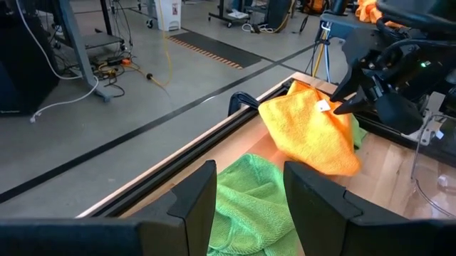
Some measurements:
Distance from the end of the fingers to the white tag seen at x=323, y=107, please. 34.9 cm
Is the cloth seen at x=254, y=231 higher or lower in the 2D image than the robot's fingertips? Lower
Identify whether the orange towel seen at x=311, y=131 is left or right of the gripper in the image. Right
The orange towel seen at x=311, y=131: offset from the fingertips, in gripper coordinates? Right by 13.1 cm, down by 8.6 cm and forward by 28.4 cm
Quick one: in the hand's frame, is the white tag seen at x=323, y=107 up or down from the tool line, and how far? Down by 4.7 cm
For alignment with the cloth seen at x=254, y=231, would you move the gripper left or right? Right
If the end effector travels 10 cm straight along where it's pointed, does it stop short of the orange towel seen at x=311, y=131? Yes
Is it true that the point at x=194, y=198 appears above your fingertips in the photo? No
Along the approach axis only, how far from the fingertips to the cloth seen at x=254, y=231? 12.3 cm
